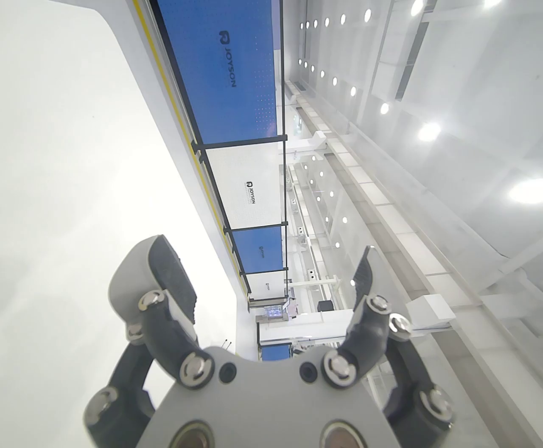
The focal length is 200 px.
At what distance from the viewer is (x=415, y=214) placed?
3.33m

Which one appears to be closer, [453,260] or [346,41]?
[453,260]

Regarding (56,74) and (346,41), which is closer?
(56,74)

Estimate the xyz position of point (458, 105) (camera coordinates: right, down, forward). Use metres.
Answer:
(2.593, -1.750, 2.476)

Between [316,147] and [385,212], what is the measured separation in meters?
2.89

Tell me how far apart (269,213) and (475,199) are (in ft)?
8.82

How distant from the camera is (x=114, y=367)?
244 mm

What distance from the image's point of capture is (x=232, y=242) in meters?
2.71

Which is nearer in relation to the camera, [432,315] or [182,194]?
[182,194]

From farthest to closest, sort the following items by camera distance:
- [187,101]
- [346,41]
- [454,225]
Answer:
[346,41] > [454,225] > [187,101]

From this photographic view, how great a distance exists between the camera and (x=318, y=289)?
536.3cm

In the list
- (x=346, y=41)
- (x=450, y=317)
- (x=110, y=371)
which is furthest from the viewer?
(x=346, y=41)

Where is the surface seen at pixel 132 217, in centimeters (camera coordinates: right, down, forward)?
(-21.1, -2.8, 30.5)

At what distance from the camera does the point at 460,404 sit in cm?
237.9

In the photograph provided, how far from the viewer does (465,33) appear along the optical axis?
219.9 cm

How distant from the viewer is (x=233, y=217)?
236.3cm

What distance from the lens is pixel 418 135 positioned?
3.16m

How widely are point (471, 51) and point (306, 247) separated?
483.2 centimetres

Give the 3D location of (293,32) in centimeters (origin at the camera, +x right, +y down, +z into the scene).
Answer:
(88.1, -651.3, 604.9)

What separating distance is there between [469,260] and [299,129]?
18.475 ft

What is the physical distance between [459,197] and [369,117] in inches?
103.87

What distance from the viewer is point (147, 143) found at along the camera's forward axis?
1.187 ft

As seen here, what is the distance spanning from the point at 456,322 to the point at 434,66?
363.0cm
